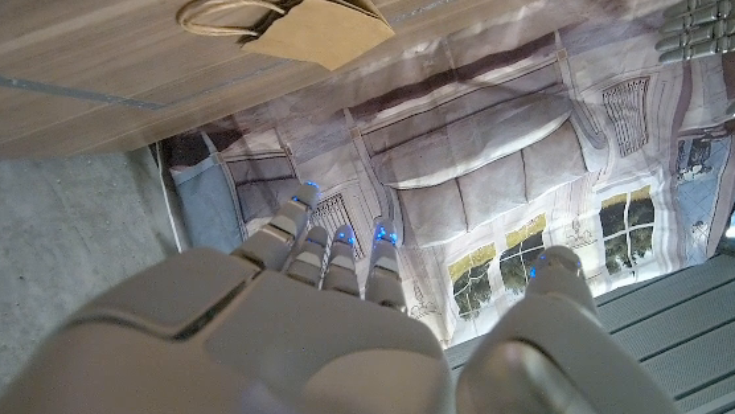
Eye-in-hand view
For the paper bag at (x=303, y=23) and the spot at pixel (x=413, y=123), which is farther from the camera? spot at pixel (x=413, y=123)
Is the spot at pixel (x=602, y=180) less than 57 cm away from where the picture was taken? No
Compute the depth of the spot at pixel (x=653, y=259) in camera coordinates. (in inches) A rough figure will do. 37
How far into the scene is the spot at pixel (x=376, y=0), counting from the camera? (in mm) 370
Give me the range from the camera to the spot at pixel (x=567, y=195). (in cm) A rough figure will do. 84
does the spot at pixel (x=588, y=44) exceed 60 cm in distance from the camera Yes
